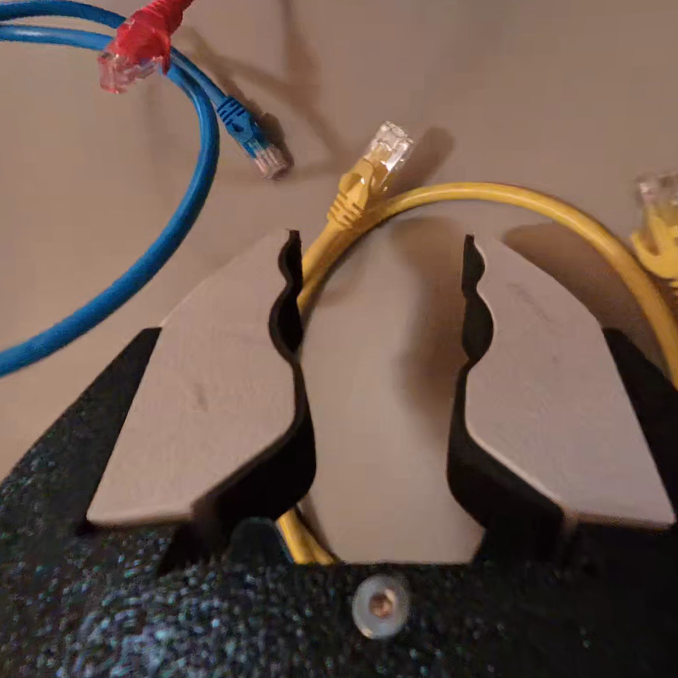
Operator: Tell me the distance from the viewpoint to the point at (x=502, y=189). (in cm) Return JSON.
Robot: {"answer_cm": 14.6}
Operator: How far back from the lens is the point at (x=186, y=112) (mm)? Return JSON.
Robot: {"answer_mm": 224}
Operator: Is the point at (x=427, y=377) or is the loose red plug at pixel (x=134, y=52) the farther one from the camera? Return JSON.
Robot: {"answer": "point at (x=427, y=377)"}
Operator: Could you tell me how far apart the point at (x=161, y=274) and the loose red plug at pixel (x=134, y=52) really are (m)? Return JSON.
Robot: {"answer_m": 0.116}
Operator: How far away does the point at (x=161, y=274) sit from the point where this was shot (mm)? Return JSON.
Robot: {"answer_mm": 239}
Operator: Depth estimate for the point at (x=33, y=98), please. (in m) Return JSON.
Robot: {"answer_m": 0.287}
